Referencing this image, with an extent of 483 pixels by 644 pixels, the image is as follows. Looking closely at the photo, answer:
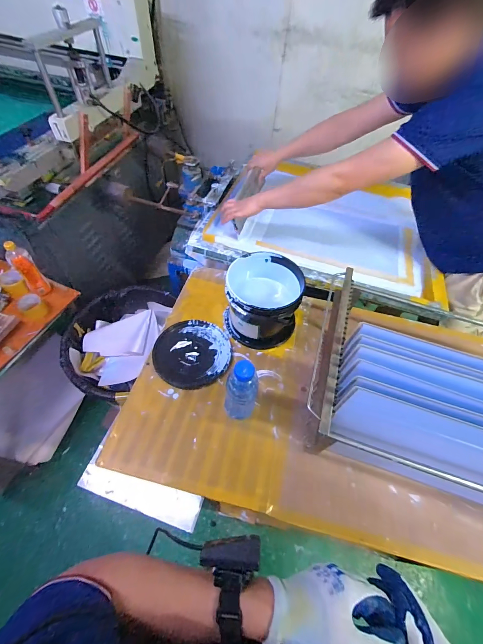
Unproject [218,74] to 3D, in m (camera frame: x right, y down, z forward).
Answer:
(-0.136, -1.439, 1.656)

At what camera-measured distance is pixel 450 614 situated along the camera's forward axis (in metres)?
1.219

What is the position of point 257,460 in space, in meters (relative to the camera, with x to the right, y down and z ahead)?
(0.037, 0.319, 0.653)

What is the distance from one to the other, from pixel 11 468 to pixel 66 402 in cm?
31.0

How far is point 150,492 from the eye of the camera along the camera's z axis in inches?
51.64

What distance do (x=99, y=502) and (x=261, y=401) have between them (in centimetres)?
106.1

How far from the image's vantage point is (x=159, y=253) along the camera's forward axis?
1950 millimetres

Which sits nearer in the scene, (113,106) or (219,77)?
(113,106)

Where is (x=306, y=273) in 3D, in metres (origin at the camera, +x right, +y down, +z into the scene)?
(0.228, -0.172, 1.004)

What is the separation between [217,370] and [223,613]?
1.640ft

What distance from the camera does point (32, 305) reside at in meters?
1.067

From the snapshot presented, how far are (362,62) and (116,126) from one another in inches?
48.52

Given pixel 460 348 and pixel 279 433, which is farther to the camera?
pixel 460 348

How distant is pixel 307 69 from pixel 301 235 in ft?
3.467

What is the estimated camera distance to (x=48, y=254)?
1170 mm

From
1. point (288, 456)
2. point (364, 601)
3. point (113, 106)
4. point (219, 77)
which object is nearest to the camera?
point (364, 601)

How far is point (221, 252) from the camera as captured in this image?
1.027 metres

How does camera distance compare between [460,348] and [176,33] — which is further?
[176,33]

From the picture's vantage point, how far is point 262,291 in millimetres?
828

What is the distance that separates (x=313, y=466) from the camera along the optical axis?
26.01 inches

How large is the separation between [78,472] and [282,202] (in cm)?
144.5

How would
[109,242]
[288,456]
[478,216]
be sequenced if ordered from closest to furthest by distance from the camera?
[288,456], [478,216], [109,242]

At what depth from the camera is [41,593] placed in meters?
0.300
